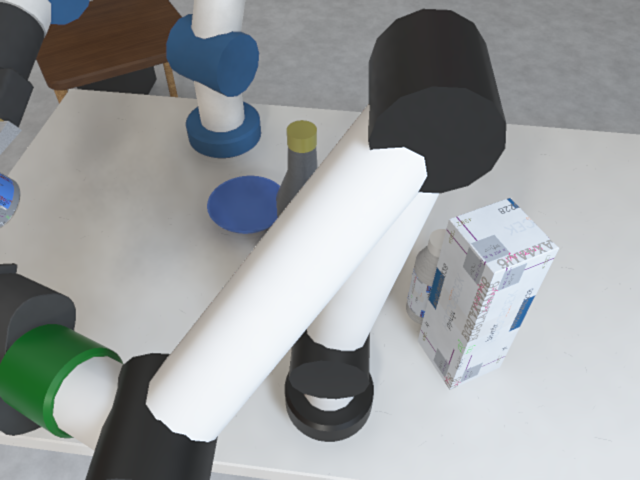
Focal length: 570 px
[request] which one is more distant the bowl at 244,204 or the box at 483,289
[reply] The bowl
[request] At what distance from the camera does point 430,341 appear? Round it. Don't use digits.
[reply] Sixty-three centimetres
[request] Not the pixel distance, the real one: how far is the box at 483,289 from the bowl at 244,204? Round it. Don't use digits.
[reply] Forty-one centimetres
